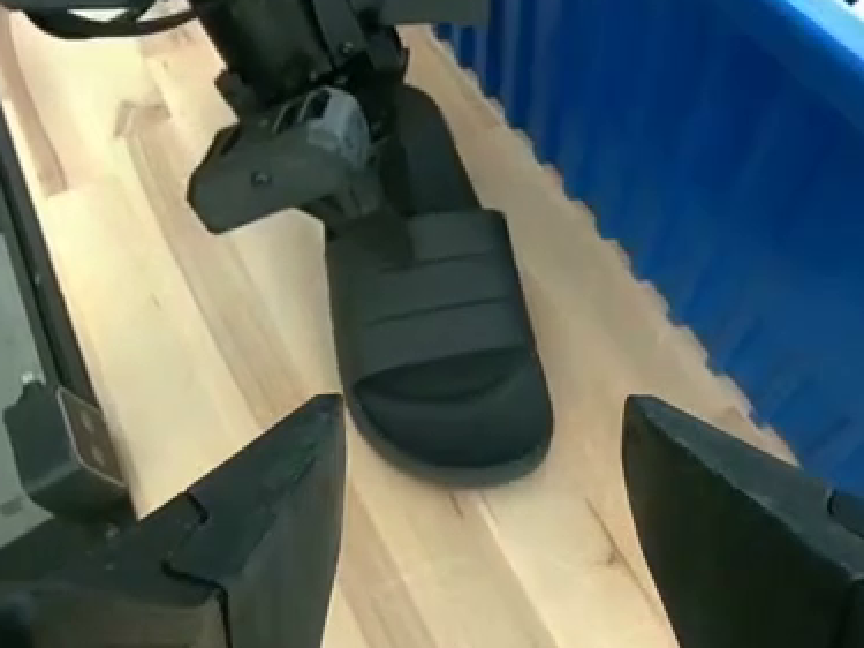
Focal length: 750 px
How far does the hand need to go straight ahead to be even with the dark slide near column 436, row 337?
A) 12.2cm
B) 21.5cm
C) 6.9cm
Answer: B
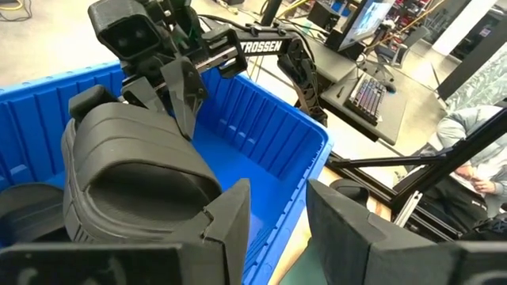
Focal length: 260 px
How far does the hand need to go straight ahead to be even with the slide near column 127, row 182?
A) 3.8cm
B) 2.1cm
Answer: A
